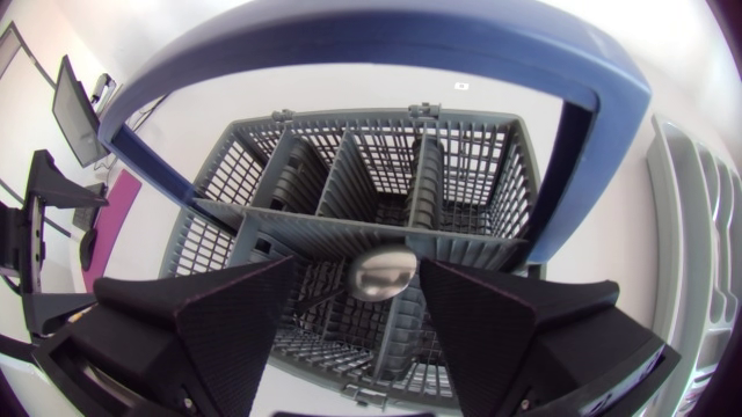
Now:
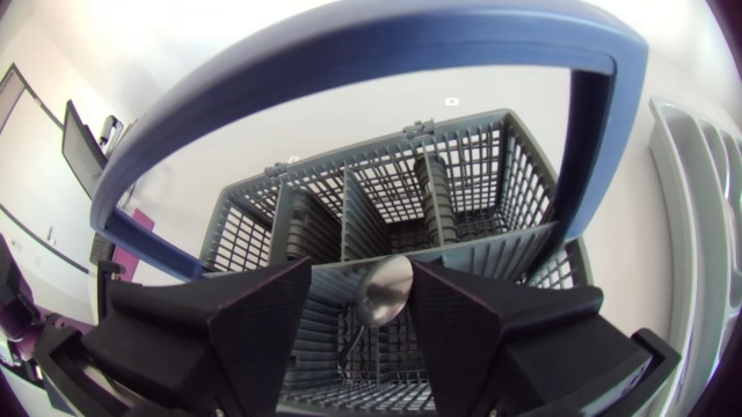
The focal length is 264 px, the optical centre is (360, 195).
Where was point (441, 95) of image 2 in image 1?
[451, 79]
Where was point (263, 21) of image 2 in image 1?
out of view
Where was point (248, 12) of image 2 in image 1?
out of view
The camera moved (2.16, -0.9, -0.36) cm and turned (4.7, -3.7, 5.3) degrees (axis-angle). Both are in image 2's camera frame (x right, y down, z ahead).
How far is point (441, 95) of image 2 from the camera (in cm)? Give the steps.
Same point in image 1: (451, 79)
Lens distortion: too large to triangulate
Depth by eye ≈ 32.9 cm
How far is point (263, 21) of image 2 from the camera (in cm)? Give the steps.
Same point in image 1: out of view, so can't triangulate
Depth by eye ≈ 57.3 cm
